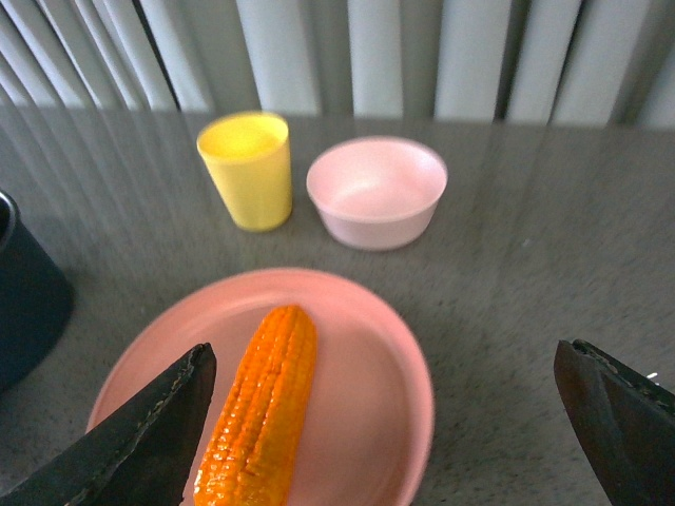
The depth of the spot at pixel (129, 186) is 48 cm.
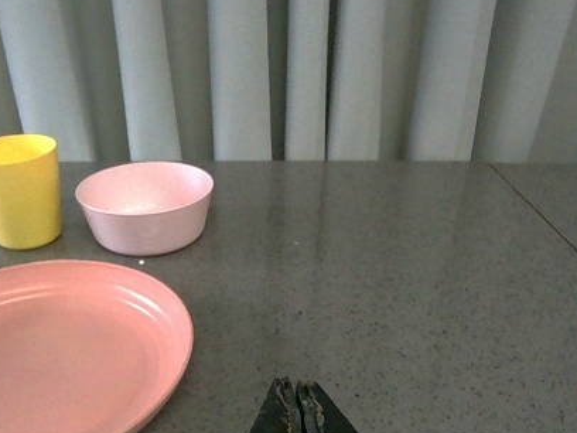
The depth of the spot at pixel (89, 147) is 69 cm.
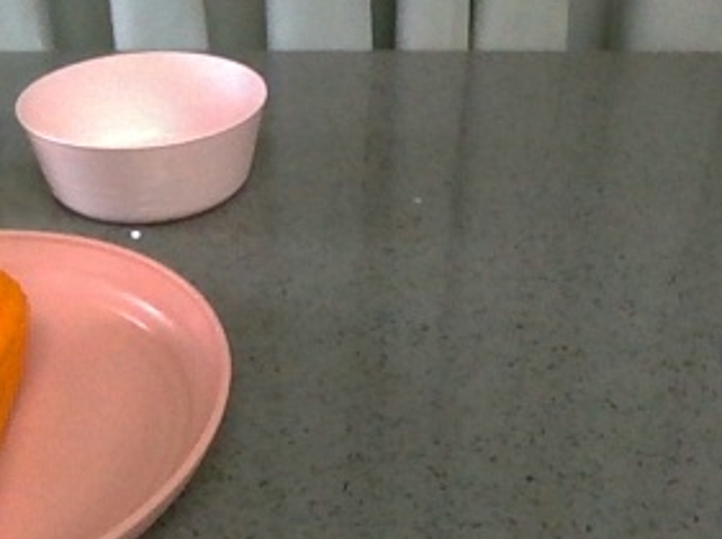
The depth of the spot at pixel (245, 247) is 46 cm.
